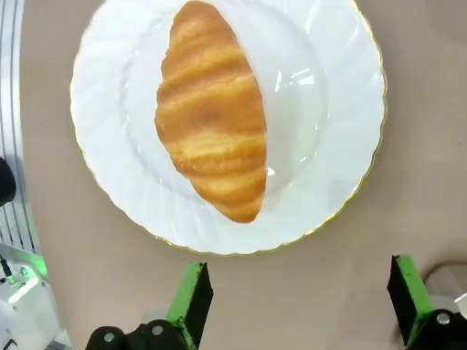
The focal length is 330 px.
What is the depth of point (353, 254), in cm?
26.2
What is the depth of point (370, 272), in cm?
26.8
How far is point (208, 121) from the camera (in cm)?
18.1
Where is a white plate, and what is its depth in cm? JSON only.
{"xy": [303, 33], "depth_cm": 19.7}
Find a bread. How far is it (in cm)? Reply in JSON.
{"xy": [210, 121], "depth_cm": 18.1}
